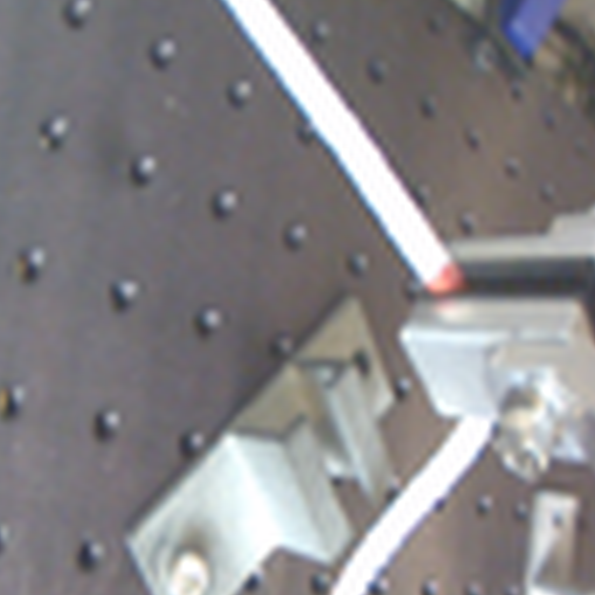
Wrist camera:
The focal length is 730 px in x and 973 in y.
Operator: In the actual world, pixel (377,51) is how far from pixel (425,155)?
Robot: Straight line: 1.3 in.
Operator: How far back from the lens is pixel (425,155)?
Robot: Its depth is about 9.7 in.
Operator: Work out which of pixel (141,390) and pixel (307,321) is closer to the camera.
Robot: Pixel (141,390), by the look of it.
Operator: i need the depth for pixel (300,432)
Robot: I'd say 6.9 in.
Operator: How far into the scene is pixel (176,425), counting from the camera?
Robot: Its depth is about 7.3 in.
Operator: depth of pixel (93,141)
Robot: Close to 6.9 in.
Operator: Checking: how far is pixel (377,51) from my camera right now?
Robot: The depth is 9.3 in.
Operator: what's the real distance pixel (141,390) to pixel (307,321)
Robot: Approximately 2.2 in.
